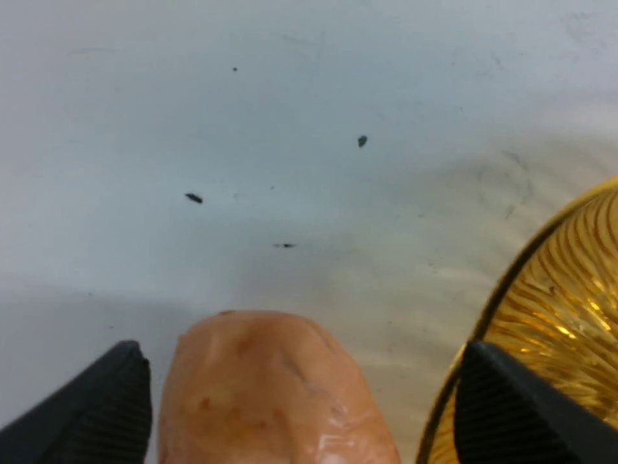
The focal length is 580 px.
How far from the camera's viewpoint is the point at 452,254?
211mm

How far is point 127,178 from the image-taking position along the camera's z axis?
0.201 metres

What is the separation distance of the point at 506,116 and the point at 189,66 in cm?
11.7

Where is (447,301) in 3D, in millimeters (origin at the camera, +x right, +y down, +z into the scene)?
(50, 25, 209)

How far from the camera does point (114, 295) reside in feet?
0.645

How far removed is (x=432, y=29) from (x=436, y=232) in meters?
0.075

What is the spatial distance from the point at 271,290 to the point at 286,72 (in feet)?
0.258

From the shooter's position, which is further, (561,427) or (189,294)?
(189,294)

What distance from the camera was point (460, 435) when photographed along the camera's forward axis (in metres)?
0.118

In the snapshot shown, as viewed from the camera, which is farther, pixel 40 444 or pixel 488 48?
pixel 488 48

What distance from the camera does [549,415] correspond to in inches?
3.42

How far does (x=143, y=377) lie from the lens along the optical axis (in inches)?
4.35

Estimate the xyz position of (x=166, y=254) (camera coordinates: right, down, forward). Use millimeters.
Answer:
(-49, 8, 200)

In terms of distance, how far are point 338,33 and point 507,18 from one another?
6.4 cm

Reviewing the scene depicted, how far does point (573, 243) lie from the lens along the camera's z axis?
189mm

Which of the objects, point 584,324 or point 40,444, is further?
point 584,324

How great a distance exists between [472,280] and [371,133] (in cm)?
6.4

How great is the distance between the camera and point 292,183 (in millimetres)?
207

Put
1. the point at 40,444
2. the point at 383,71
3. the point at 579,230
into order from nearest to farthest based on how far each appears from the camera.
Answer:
the point at 40,444 → the point at 579,230 → the point at 383,71

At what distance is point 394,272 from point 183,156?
0.280 ft

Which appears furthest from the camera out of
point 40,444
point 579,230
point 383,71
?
point 383,71

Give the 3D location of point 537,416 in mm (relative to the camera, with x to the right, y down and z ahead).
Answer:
(34, 27, 87)

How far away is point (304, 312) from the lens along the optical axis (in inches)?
8.00
